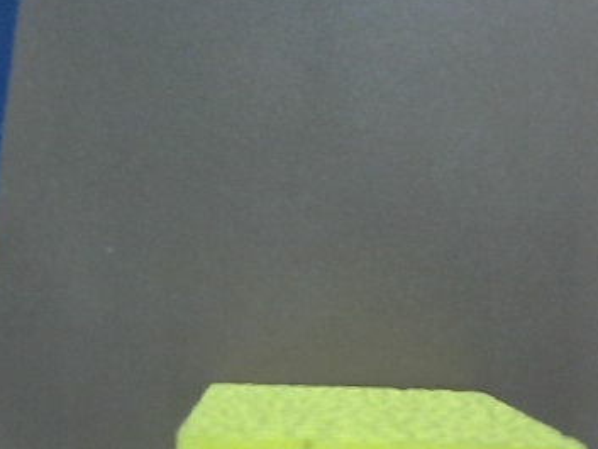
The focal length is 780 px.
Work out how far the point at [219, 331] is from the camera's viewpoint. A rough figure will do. 7 in.
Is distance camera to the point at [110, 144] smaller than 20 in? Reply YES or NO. YES.
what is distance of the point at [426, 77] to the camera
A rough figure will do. 7 in.
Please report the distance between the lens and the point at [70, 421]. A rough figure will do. 7 in.
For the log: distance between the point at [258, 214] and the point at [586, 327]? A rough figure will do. 3 in.
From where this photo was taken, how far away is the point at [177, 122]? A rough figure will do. 7 in.
